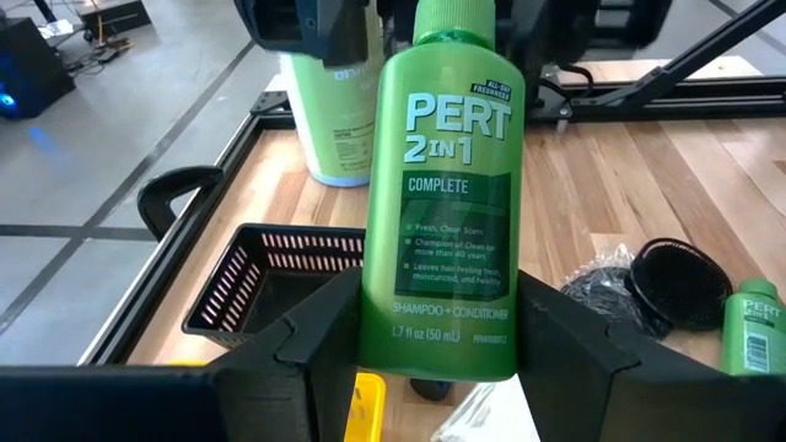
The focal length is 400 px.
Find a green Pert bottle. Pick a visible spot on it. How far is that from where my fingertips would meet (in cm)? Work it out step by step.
Where the fingertips would meet: at (432, 294), depth ≈ 11.0 cm
Green Pert bottle: at (440, 263), depth ≈ 8.6 cm
Forward = object depth - fingertip depth = 8.6 - 11.0 = -2.4 cm
Right of the fingertips ≈ 0.0 cm
Down from the fingertips ≈ -1.1 cm
Straight-line distance = √(forward² + right² + down²) = √((-2.4)² + 0.0² + (-1.1)²) = 2.6 cm
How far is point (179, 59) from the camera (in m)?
3.123
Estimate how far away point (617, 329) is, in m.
0.070
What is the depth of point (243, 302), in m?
0.353
